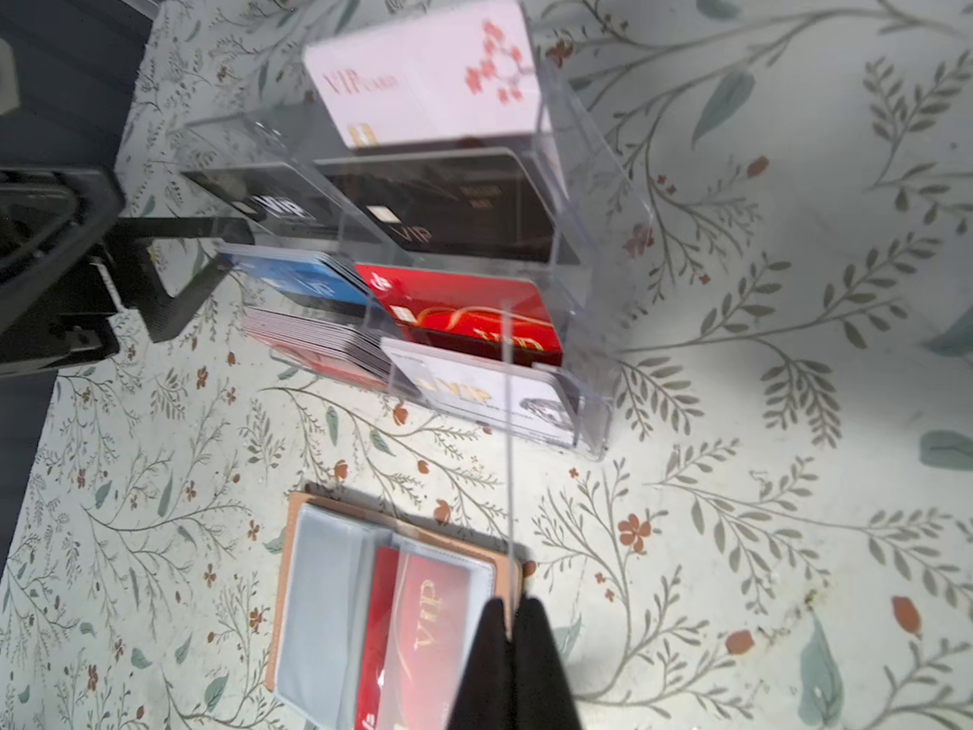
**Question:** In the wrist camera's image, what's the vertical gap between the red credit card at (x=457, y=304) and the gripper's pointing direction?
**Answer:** 2.8 cm up in the wrist view.

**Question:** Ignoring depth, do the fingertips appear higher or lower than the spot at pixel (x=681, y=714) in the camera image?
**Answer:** In the camera image, the fingertips appear higher than the spot at pixel (x=681, y=714).

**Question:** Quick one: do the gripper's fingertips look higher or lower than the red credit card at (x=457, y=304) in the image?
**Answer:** In the image, the gripper's fingertips appear lower than the red credit card at (x=457, y=304).

